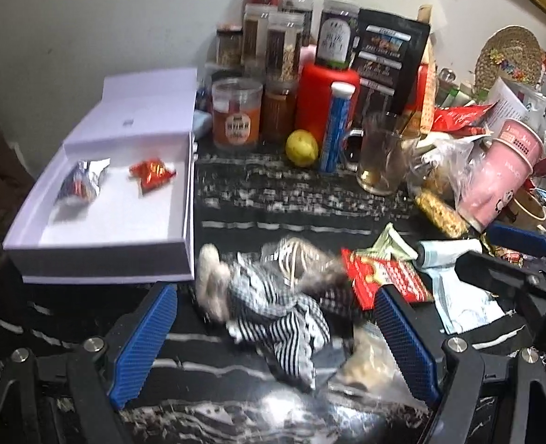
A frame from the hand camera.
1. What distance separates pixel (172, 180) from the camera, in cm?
40.1 cm
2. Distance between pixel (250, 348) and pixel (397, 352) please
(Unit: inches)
7.0 in
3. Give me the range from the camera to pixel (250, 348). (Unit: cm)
24.0 cm
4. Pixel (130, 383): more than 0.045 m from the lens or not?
yes
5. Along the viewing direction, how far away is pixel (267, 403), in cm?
20.4 cm
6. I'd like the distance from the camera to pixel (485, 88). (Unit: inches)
18.6 in
